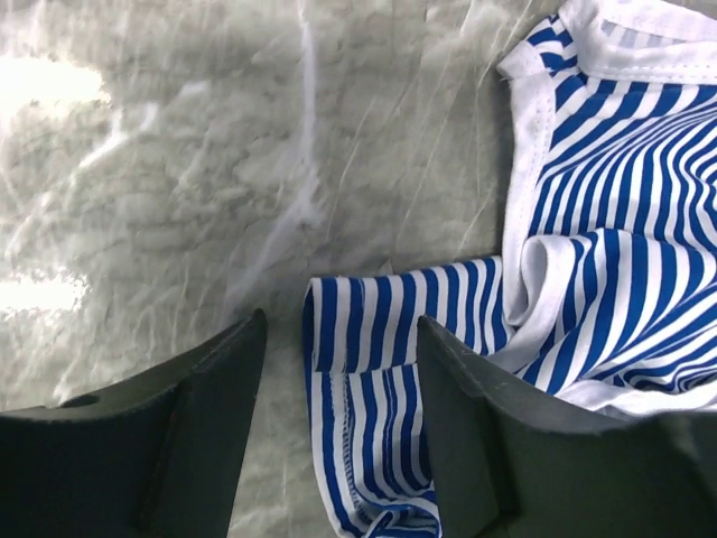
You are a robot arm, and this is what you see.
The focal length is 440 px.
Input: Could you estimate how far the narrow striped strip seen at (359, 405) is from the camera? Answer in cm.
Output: 17.7 cm
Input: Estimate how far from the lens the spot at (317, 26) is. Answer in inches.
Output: 5.0 in
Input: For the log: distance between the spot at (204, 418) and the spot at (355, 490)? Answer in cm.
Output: 12.2 cm
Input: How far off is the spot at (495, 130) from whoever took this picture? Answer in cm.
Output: 16.1 cm
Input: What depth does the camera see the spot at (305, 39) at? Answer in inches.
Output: 5.0 in
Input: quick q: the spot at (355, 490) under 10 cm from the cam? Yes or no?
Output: no
